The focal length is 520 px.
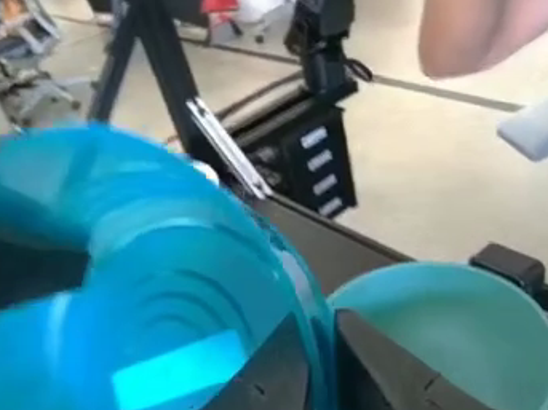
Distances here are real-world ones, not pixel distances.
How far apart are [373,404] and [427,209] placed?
181.1cm

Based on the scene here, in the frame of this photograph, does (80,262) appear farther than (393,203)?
No

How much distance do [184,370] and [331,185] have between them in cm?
67.8

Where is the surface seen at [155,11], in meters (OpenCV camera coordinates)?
(-0.131, -0.213, 0.586)

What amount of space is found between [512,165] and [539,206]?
27.6 cm

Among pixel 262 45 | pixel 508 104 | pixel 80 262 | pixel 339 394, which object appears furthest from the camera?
pixel 262 45

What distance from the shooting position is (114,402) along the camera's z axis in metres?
0.148

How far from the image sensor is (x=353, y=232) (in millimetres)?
521

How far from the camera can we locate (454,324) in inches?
14.01

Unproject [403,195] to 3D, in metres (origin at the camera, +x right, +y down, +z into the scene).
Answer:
(0.474, -0.033, 1.902)

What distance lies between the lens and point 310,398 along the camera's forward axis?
0.231 feet

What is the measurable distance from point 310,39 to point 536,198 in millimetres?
1278

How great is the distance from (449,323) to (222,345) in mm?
263

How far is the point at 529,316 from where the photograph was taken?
30.8cm

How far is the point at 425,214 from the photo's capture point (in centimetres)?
178.0

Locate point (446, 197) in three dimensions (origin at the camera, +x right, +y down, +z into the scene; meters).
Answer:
(0.609, -0.026, 1.831)

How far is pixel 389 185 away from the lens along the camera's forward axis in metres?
1.975

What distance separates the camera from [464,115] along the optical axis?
7.506ft

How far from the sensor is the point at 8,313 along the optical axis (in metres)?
0.146

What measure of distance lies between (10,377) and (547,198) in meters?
1.837

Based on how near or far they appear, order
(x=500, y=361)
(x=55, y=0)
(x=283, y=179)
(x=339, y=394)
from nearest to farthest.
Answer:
(x=339, y=394)
(x=500, y=361)
(x=283, y=179)
(x=55, y=0)

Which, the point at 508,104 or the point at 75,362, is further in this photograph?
the point at 508,104

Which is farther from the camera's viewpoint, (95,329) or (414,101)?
(414,101)
